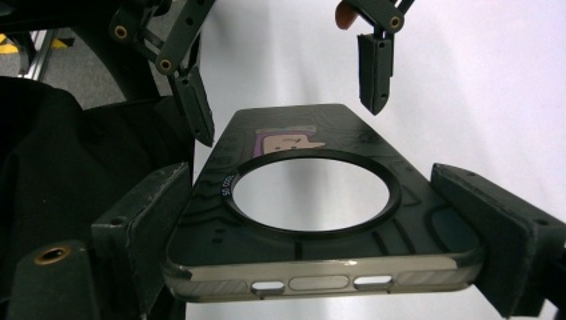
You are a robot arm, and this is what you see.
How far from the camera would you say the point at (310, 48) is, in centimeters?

29.4 cm

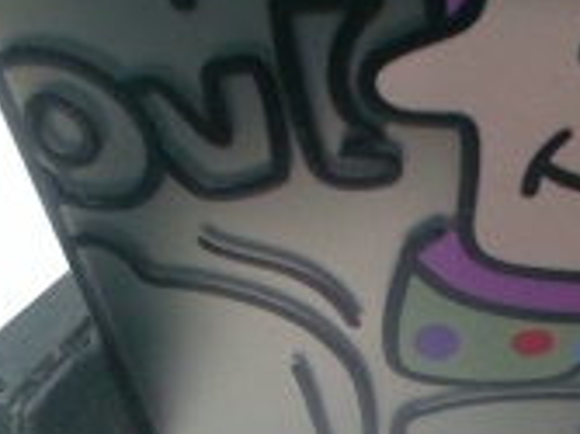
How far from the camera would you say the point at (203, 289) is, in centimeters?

6.2 cm

